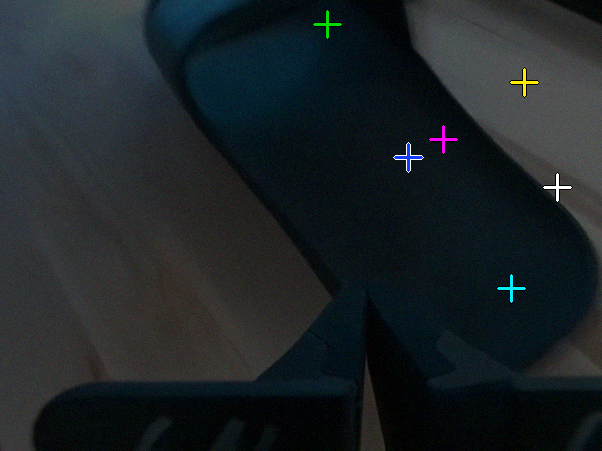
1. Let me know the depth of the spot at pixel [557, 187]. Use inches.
roughly 6.4 inches
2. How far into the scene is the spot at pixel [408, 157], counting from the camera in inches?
roughly 7.1 inches
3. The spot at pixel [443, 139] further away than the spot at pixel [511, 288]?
yep
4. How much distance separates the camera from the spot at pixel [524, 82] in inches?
roughly 7.5 inches
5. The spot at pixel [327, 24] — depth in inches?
roughly 8.7 inches
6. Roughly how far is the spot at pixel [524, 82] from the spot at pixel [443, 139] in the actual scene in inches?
roughly 2.2 inches
